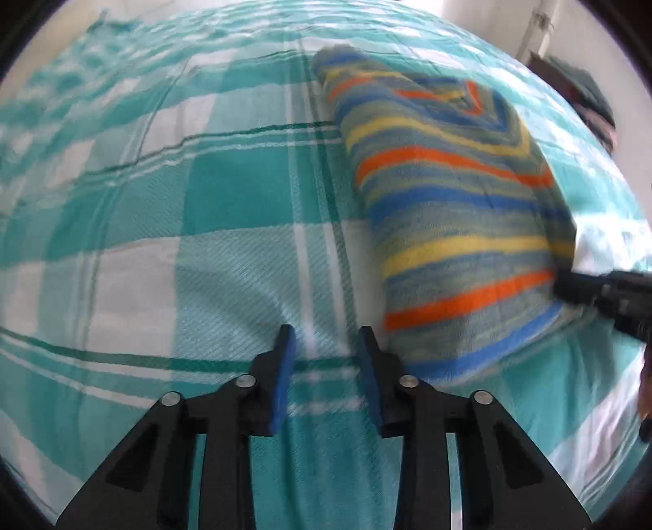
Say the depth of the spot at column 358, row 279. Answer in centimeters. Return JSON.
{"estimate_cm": 13.3}
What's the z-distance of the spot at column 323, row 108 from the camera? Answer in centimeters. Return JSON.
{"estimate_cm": 20.0}
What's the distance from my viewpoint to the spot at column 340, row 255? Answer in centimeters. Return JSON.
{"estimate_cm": 13.9}
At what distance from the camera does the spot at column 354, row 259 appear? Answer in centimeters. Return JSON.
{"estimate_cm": 13.8}
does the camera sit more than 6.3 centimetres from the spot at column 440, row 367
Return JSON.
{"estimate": true}
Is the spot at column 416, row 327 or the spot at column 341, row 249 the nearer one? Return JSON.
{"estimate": "spot at column 416, row 327"}
